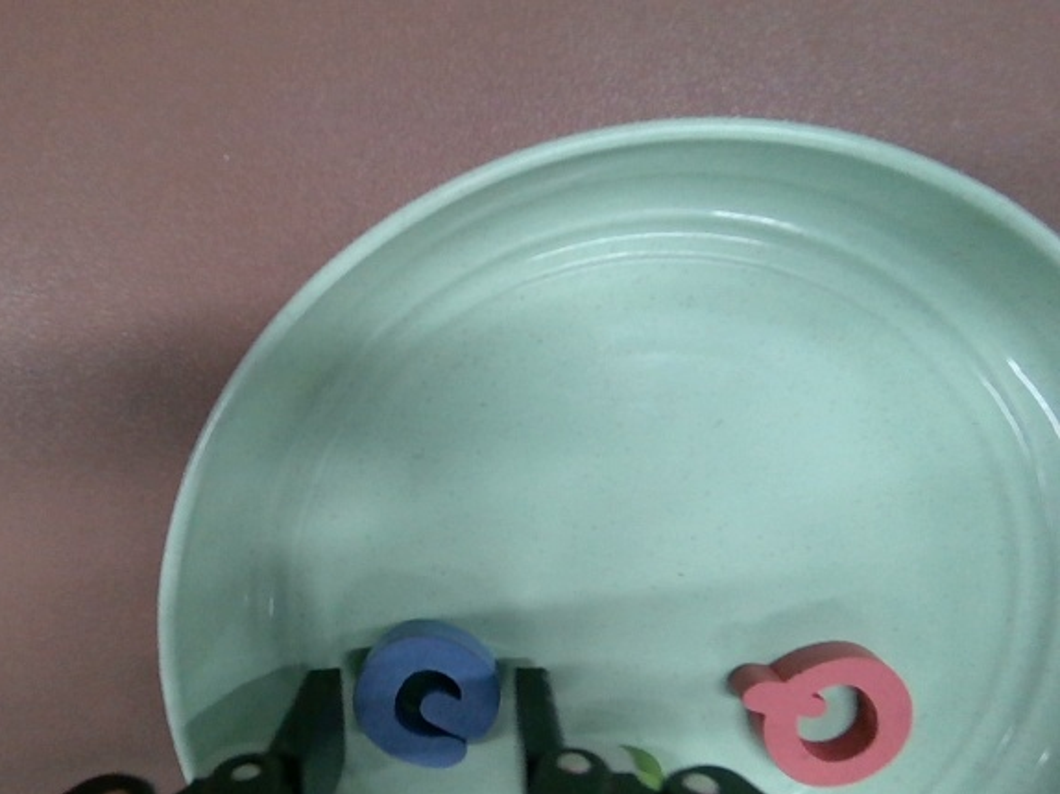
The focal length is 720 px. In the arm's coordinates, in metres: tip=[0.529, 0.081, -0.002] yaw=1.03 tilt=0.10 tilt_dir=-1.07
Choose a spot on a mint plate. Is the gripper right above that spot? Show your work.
Mint plate: at (654, 222)
Going straight down, the gripper lands at: (426, 706)
Offset right in the image ≈ 0.047 m
Offset up in the image ≈ 0.105 m
Image right, in the arm's axes = (cos(yaw), sin(yaw)) = (cos(1.03), sin(1.03)) = (0.515, 0.857)
Image up, in the arm's axes = (-sin(yaw), cos(yaw)) = (-0.857, 0.515)
Move = offset right × image right + offset up × image up = 0.047 × (0.515, 0.857) + 0.105 × (-0.857, 0.515) = (-0.066, 0.094) m
Goal = tip + move = (0.529, 0.081) + (-0.066, 0.094) = (0.463, 0.175) m
Length of the move = √((-0.066)² + 0.094²) = 0.115 m
Lined up (within 0.02 m)? 0.115 ≥ 0.02, so no
